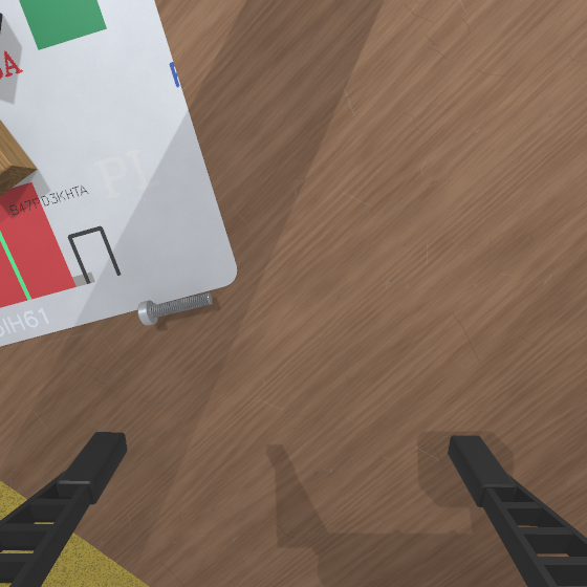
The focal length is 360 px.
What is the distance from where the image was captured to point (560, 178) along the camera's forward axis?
0.217 m

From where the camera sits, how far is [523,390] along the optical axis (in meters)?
0.251

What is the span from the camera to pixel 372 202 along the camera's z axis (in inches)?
8.63

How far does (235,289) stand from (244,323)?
0.076ft

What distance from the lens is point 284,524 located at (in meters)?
0.276

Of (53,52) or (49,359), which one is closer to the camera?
(53,52)

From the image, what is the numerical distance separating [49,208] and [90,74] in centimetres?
8.0

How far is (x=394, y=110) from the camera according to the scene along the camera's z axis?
0.207 m

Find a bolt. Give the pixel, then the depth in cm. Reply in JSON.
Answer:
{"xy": [168, 307], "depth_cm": 22.2}

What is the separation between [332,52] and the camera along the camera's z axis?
7.86 inches

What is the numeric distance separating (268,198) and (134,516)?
255 millimetres

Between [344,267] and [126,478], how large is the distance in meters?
0.220

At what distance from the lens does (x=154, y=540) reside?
0.279m

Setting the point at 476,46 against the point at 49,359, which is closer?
the point at 476,46

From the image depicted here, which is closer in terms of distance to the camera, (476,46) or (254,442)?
(476,46)

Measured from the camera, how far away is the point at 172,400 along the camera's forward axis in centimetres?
25.0

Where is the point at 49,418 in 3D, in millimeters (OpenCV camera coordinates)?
(-170, 88, 252)

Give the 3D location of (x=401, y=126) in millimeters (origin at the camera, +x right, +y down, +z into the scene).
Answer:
(63, -97, 209)
